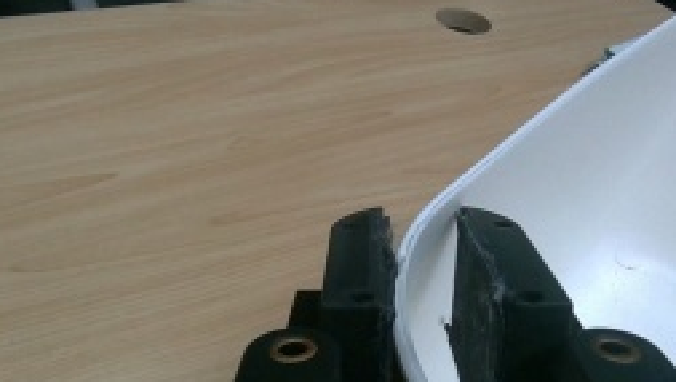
Need depth of the spot at <81, 279> from the camera.
Options: 432 mm | 158 mm | 262 mm | 715 mm
262 mm
Need depth of the spot at <257, 68> from the camera.
Options: 203 mm | 860 mm | 418 mm | 1771 mm
418 mm
Need depth of the spot at <645, 241> from the camera.
Options: 1134 mm | 268 mm | 2333 mm | 551 mm
268 mm
Need depth of the spot at <570, 124> from the camera.
Options: 800 mm | 184 mm | 301 mm | 491 mm
184 mm
